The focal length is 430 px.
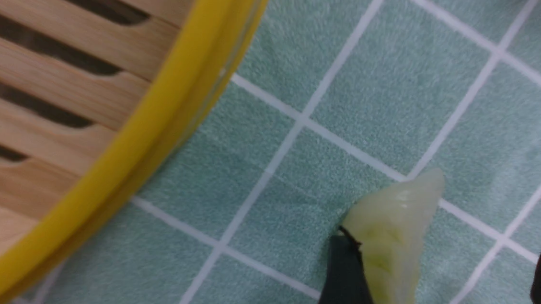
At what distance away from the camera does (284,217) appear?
5.72 inches

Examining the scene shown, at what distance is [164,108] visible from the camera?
70 mm

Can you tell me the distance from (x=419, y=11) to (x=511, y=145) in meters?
0.055

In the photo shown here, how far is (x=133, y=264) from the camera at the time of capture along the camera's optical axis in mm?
145

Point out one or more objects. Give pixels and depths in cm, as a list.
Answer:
- steamer [163, 122]: 7.2 cm

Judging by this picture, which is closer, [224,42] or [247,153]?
[224,42]

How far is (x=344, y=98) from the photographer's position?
14.0 centimetres

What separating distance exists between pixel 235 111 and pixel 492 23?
0.087 m

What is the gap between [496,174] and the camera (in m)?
0.147

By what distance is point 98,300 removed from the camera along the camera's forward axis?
147 mm

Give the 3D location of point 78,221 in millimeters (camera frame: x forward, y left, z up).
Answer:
(74, 33, -12)

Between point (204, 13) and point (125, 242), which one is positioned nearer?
point (204, 13)

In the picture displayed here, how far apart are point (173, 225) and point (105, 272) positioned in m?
0.028

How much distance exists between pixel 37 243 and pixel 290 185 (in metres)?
0.083

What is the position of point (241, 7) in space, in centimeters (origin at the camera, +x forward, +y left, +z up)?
(7.4, 0.5, 2.4)

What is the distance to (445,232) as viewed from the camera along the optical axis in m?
0.149

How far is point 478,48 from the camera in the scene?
0.459ft

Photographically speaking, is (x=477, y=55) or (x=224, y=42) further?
(x=477, y=55)
